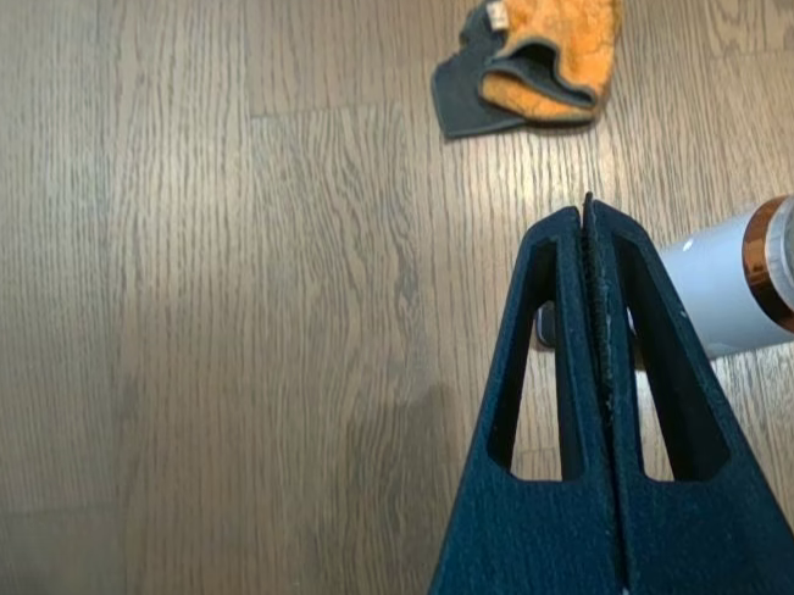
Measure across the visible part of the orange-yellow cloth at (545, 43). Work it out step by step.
Real span: about 8.3 cm
Edges: (506, 35), (613, 59)
Span in pixels = sqrt((613 - 506)^2 + (59 - 35)^2) = 110 px
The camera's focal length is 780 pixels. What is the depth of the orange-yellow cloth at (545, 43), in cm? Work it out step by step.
Depth = focal length * real span / span in pixels = 780 * 8.3 / 110 = 58.9 cm
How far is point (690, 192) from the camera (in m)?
0.62
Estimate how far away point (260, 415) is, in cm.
60.5
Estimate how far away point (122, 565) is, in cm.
59.3
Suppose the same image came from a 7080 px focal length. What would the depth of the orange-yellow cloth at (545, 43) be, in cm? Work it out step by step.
Depth = focal length * real span / span in pixels = 7080 * 8.3 / 110 = 534.2 cm
